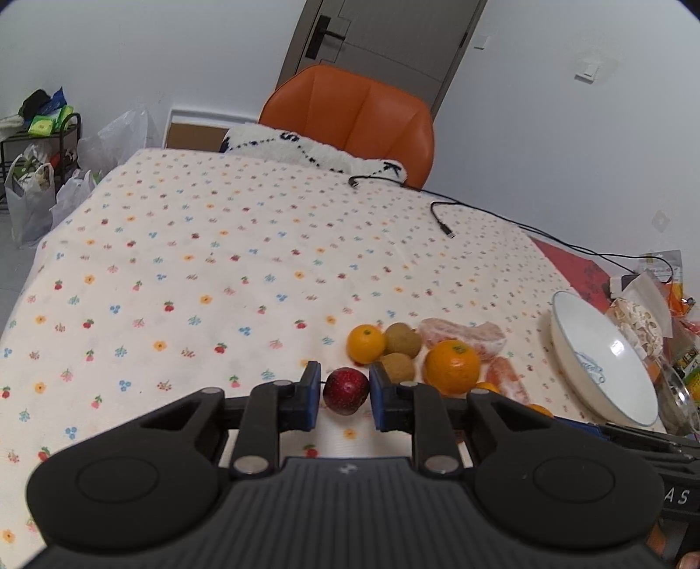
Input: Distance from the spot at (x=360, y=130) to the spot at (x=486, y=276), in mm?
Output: The distance is about 640 mm.
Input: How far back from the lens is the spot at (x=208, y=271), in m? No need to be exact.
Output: I'd say 0.22 m.
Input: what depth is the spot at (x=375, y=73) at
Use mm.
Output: Its depth is about 1373 mm.
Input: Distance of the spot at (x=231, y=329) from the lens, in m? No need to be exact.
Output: That's 0.19 m.
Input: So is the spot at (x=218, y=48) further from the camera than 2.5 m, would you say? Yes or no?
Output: no
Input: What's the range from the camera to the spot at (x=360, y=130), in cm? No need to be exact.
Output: Depth: 83 cm.
